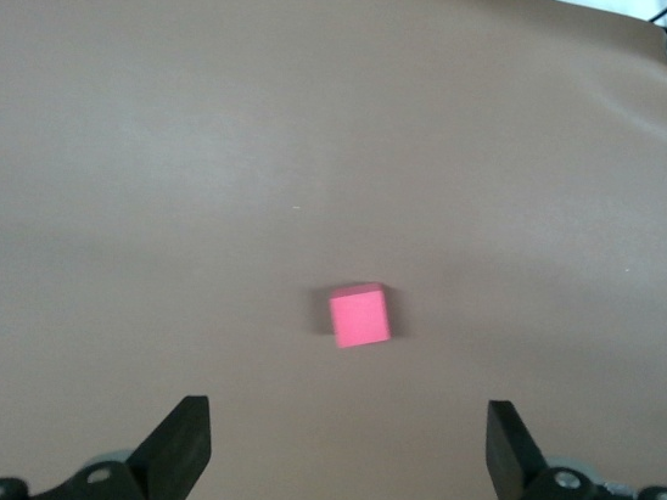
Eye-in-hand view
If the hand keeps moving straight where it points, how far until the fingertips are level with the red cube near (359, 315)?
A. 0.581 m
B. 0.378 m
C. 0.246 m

B.

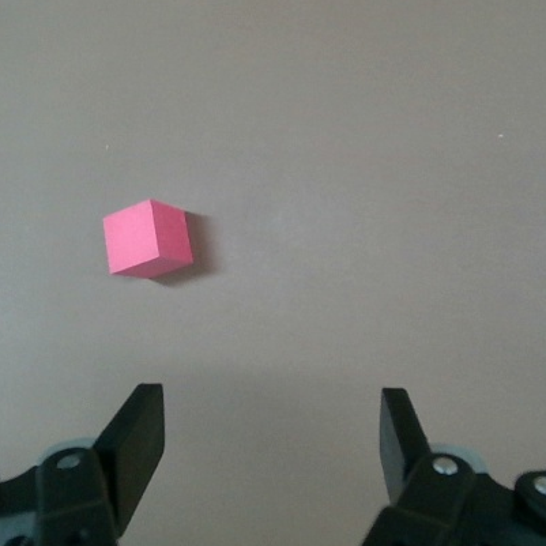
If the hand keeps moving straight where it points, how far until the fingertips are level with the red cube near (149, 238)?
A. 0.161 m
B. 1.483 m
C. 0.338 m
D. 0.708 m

C.

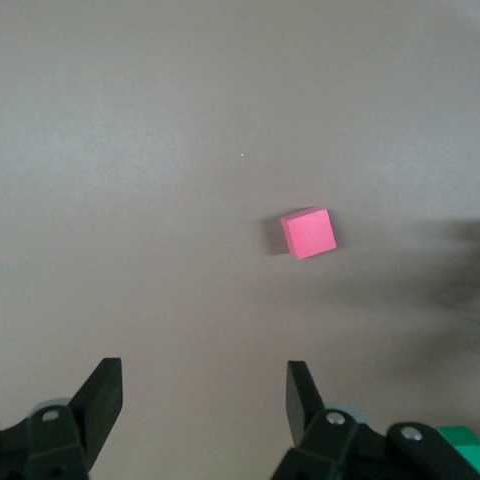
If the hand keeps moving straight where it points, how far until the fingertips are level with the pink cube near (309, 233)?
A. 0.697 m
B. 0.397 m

B.

